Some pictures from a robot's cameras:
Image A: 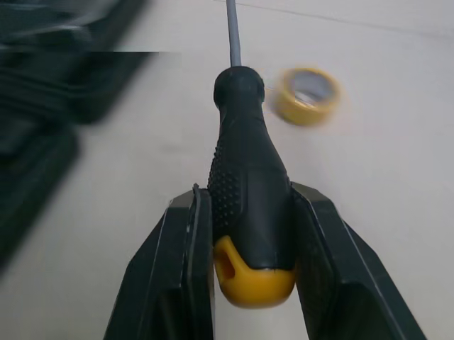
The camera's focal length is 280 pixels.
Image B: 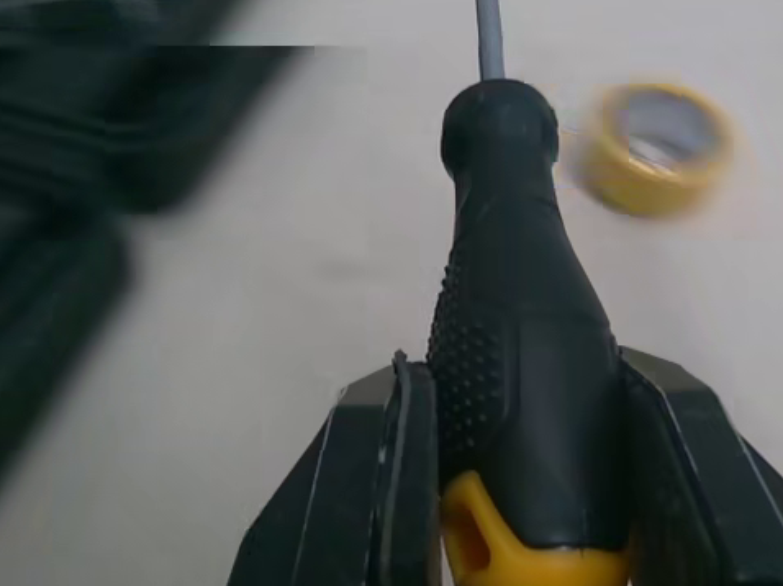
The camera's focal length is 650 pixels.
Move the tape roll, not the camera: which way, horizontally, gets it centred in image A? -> left
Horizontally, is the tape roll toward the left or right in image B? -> right
